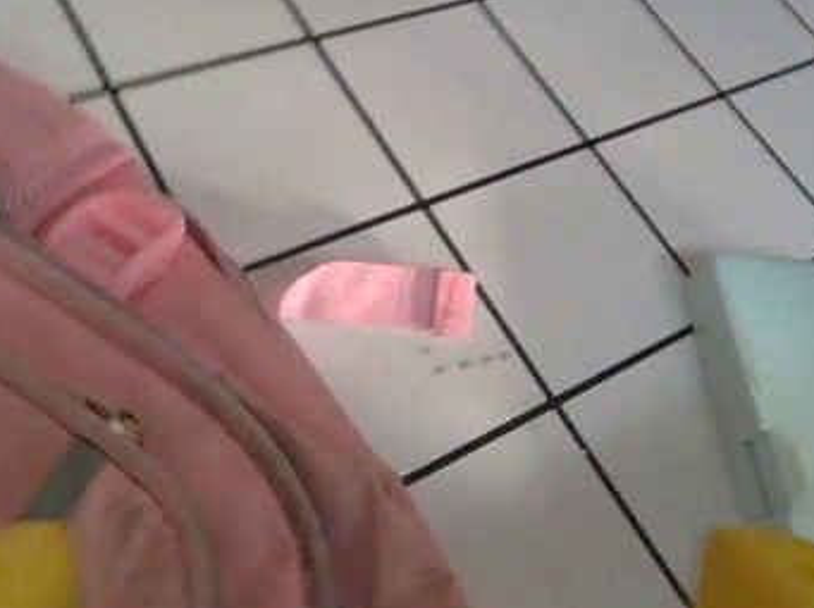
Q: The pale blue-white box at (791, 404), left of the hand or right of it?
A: Right
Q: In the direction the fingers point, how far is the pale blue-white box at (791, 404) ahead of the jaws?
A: About 23.6 cm
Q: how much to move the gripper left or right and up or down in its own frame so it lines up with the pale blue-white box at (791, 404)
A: Right: 16.6 cm / down: 15.6 cm
